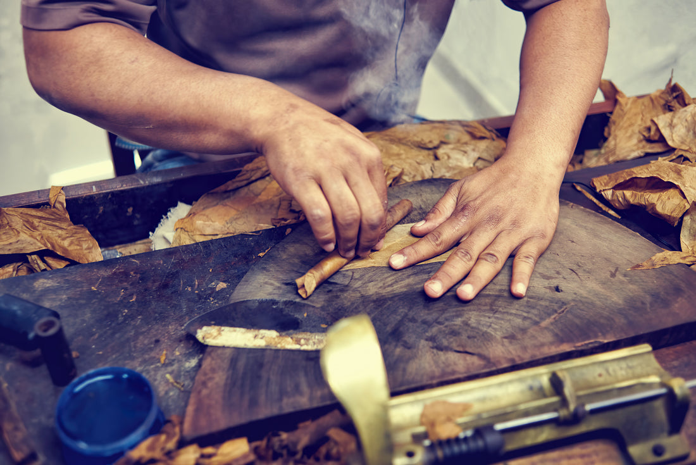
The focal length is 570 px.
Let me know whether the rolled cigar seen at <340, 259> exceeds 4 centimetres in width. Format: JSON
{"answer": false}
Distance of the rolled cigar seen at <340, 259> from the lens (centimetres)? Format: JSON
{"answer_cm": 58.5}
